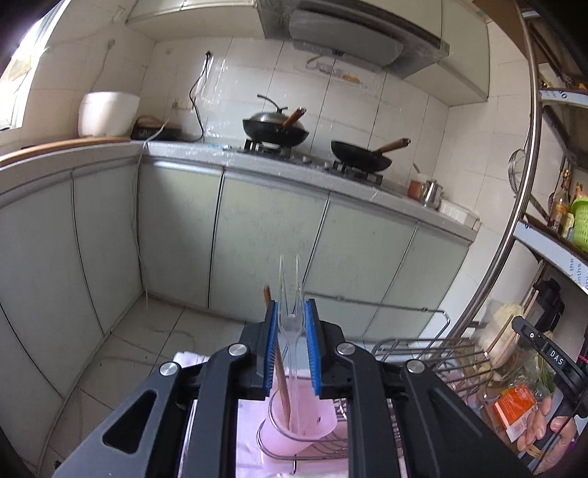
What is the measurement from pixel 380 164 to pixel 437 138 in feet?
2.357

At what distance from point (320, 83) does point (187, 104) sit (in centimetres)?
80.8

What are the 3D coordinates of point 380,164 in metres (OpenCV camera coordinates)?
(0.396, -0.385, 0.911)

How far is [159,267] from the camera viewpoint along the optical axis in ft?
2.977

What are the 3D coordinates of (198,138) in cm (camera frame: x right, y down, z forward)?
(-56.9, -67.0, 116.3)

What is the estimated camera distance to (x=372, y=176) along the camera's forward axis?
0.987 m

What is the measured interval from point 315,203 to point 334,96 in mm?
798

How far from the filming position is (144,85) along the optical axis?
97.0cm

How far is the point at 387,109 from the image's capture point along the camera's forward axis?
1097 millimetres

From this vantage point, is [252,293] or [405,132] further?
[405,132]

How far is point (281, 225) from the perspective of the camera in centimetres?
82.8

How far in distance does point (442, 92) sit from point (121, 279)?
1.992 metres

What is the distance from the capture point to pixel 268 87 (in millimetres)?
1059

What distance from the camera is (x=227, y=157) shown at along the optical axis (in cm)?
71.6

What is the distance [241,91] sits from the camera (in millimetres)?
1063

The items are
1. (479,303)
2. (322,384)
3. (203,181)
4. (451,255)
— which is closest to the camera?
(322,384)

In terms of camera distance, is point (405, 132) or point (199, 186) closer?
point (199, 186)

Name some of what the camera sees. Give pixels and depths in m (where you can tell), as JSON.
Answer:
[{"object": "clear plastic fork", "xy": [291, 325]}, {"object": "wire dish rack", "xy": [434, 353]}, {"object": "pink cup", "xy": [317, 423], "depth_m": 0.153}, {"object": "wooden chopstick", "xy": [281, 375]}]
